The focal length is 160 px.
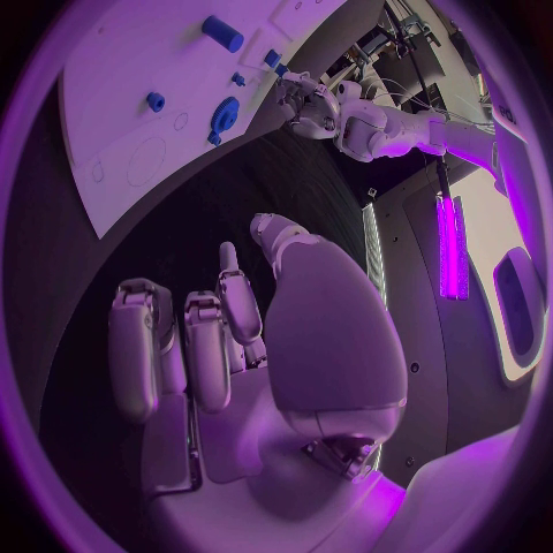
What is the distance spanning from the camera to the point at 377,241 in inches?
82.41

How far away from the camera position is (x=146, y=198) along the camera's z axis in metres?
0.206

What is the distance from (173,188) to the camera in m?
0.271

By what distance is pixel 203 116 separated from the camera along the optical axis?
17.5 centimetres

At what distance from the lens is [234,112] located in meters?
0.207

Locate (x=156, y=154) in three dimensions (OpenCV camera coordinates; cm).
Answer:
(-15.4, -12.8, 14.6)

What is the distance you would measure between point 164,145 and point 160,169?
0.038 meters

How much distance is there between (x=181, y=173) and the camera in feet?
0.880

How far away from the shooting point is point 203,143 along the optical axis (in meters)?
0.232

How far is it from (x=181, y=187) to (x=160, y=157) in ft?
0.483

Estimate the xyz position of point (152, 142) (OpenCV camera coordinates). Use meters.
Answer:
(-0.143, -0.128, 0.126)

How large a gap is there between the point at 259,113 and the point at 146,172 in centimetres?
36.3

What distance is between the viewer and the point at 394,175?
2.170 m

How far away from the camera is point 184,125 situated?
0.510 feet

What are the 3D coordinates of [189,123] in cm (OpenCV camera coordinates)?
(-11.9, -17.5, 16.2)
